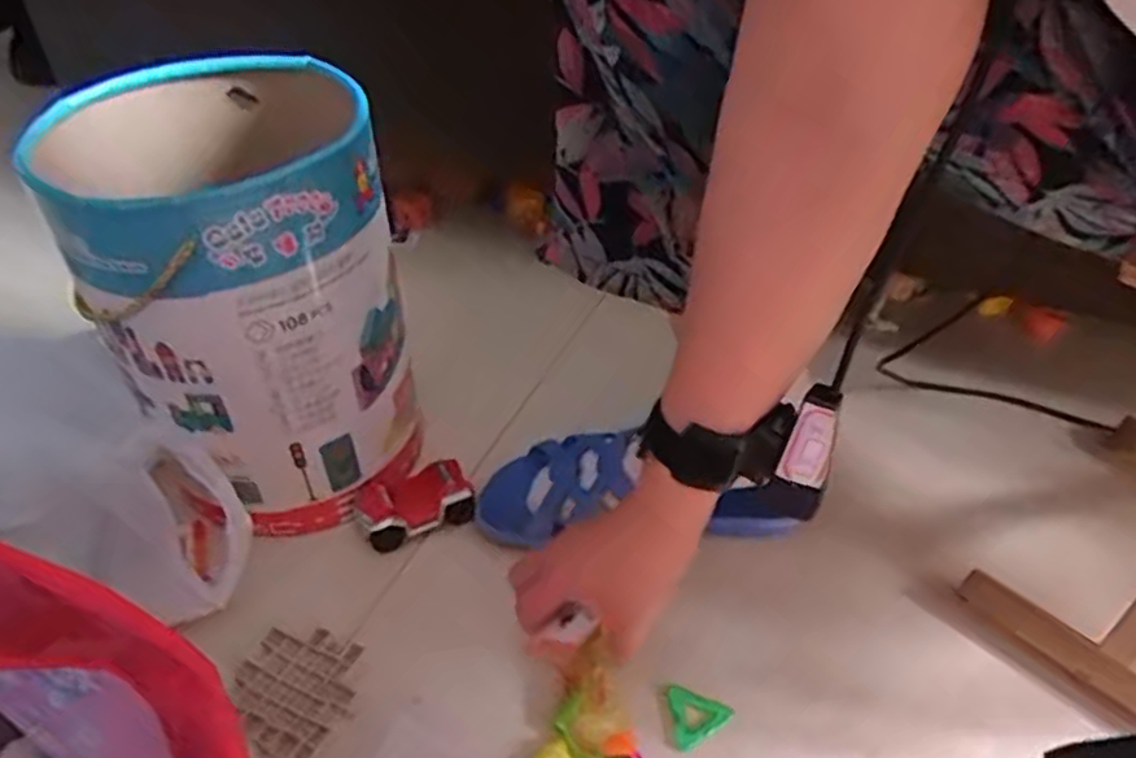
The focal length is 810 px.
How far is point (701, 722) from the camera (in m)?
0.540
